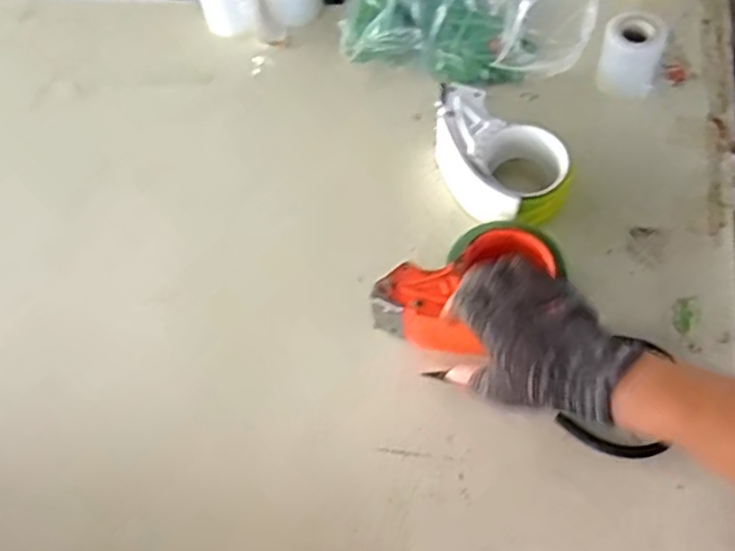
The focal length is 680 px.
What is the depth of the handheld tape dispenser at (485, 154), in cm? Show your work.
Endpoints: (479, 89), (479, 222)
Actual size ≈ 13.0 cm
Size in the image = 222 - 89 = 133 px
Distance from the camera = focal length * actual size / size in the image = 680 * 13.0 / 133 = 66.5 cm
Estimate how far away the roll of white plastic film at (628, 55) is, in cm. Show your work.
Endpoints: (640, 13), (623, 97)
Actual size ≈ 9.0 cm
Size in the image = sqrt((640 - 623)^2 + (97 - 13)^2) = 86 px
Distance from the camera = focal length * actual size / size in the image = 680 * 9.0 / 86 = 71.2 cm
